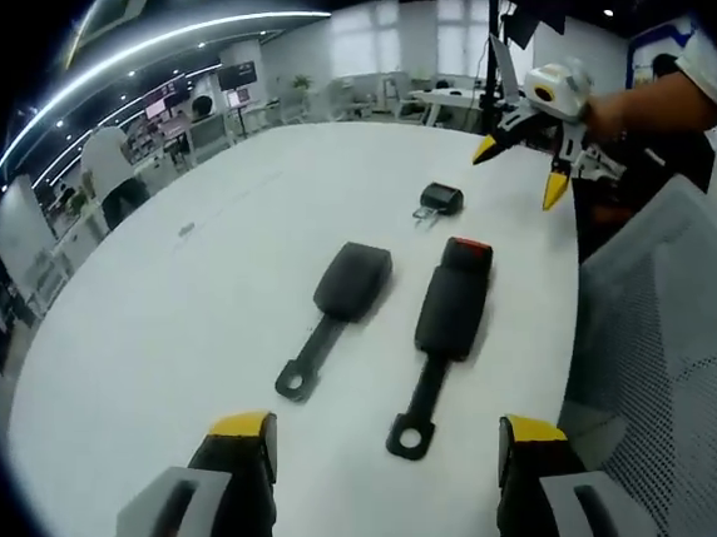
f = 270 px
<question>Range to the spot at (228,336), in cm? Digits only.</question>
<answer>22.6</answer>
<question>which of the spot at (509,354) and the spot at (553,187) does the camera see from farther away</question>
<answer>spot at (553,187)</answer>
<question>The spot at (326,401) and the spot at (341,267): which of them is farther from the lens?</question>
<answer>spot at (341,267)</answer>
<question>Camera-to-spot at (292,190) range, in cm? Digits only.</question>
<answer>43.1</answer>
